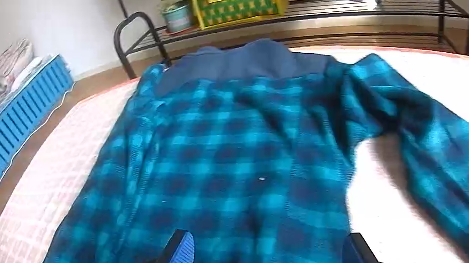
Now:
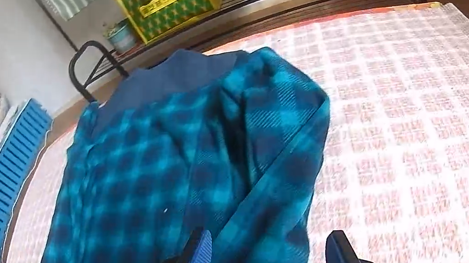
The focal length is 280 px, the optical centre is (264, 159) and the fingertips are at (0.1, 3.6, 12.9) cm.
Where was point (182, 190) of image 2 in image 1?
[282, 163]
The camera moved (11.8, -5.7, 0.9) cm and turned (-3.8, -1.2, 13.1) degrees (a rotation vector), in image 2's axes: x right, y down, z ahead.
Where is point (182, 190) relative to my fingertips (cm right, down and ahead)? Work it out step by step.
In image 1: (282, 163)
Lens distortion: small
With the camera's turn undone = (282, 163) rotated by (3.8, 1.2, -13.1) degrees = (286, 140)
Disparity in x = 286 − 182 = 104 px
Pixels from centre = 286 − 264 = 22 px
Depth = (focal length × move right − pixels from centre × move ahead) ÷ disparity = (280 × 11.8 − 22 × 0.9) ÷ 104 = (3304 − 19.8) ÷ 104 = 3284.2 ÷ 104 = 31.6 cm
Right of the camera ≈ -9.5 cm
Down from the camera ≈ 3.5 cm
From the fingertips = (right, down, depth) − fingertips = (-9.5, 3.5, 31.6) − (0.1, 3.6, 12.9) = (-9.6, -0.1, 18.7) cm
Is that point where the fingertips would close? no
